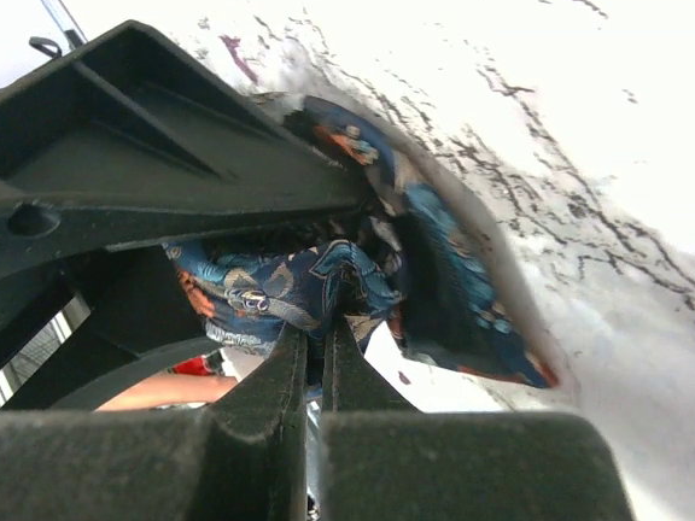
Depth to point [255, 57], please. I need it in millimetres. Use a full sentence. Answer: Point [255, 57] sits 172 millimetres from the camera.
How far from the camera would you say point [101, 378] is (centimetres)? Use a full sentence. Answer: Measured from the camera, point [101, 378] is 14.9 centimetres away.
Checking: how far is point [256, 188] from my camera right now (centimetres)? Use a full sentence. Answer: The distance from the camera to point [256, 188] is 12.2 centimetres.
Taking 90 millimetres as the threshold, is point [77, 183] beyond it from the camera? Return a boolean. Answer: True
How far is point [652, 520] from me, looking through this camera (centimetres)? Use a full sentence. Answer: From where the picture was taken, point [652, 520] is about 11.3 centimetres away.
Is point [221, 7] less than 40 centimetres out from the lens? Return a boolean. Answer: True
